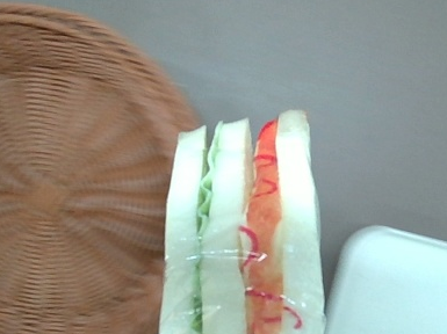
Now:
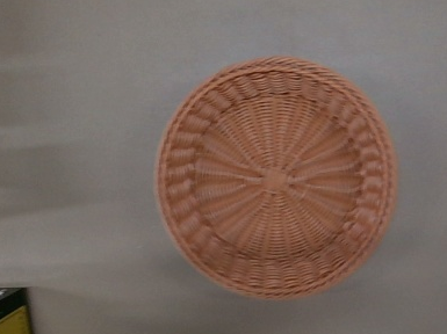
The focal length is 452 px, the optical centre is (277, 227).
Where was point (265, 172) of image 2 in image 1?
[37, 180]
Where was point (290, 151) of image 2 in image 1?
[82, 163]
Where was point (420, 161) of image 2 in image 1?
hidden
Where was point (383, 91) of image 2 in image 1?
hidden
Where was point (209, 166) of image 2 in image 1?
out of view
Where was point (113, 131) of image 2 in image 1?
out of view
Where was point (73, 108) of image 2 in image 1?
out of view
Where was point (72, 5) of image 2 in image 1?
out of view
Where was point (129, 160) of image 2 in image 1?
out of view
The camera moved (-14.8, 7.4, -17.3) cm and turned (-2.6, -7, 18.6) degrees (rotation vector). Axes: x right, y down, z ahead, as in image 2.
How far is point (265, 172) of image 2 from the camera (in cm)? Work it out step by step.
Match in image 1: (37, 180)
Lens distortion: small
With the camera's turn undone = (37, 180) rotated by (2.6, 7, -18.6) degrees = (97, 229)
Disparity in x = 97 − 265 = -168 px
Pixels from centre = 97 − 277 = -180 px
Depth = (focal length × move right − pixels from centre × move ahead) ÷ disparity = (452 × (-14.8) − (-180) × (-17.3)) ÷ (-168) = (-6689.6 − 3114) ÷ (-168) = -9803.6 ÷ (-168) = 58.4 cm
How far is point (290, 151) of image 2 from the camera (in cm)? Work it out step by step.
Match in image 1: (82, 163)
Lens distortion: small
With the camera's turn undone = (82, 163) rotated by (2.6, 7, -18.6) degrees = (130, 200)
Disparity in x = 130 − 290 = -160 px
Pixels from centre = 130 − 277 = -147 px
Depth = (focal length × move right − pixels from centre × move ahead) ÷ disparity = (452 × (-14.8) − (-147) × (-17.3)) ÷ (-160) = (-6689.6 − 2543.1) ÷ (-160) = -9232.7 ÷ (-160) = 57.7 cm
